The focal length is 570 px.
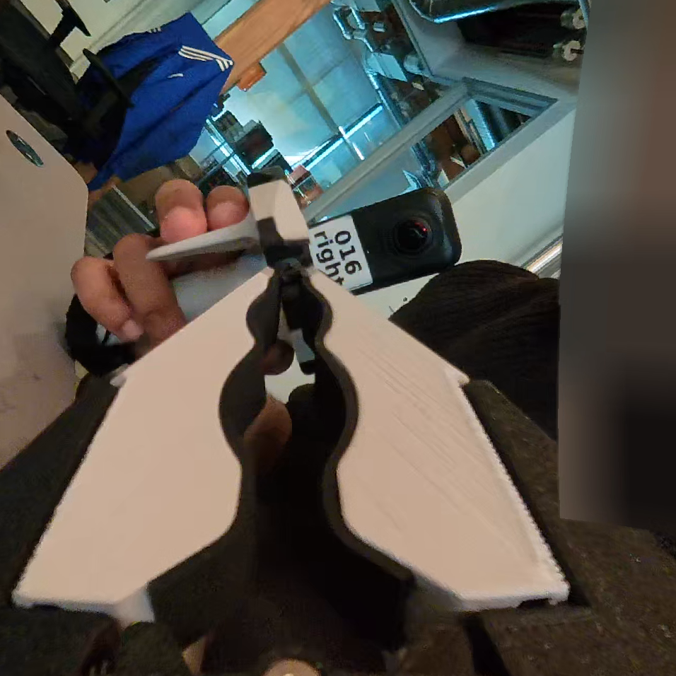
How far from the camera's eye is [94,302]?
0.797 feet

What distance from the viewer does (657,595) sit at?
6.8 cm

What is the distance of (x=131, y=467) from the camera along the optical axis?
0.255 ft

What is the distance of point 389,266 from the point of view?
0.306 metres

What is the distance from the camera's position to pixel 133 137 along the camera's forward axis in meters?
2.078

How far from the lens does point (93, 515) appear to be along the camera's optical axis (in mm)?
71

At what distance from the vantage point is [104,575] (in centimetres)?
6.4

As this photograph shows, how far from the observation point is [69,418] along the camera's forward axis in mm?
85

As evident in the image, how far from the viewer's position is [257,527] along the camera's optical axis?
11.60 inches

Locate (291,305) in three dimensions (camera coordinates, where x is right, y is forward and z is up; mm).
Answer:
(-13, 142, 8)

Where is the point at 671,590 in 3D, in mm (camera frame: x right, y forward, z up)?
(37, 68, -29)

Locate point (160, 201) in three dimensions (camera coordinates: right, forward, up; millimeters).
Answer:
(-76, 234, 58)
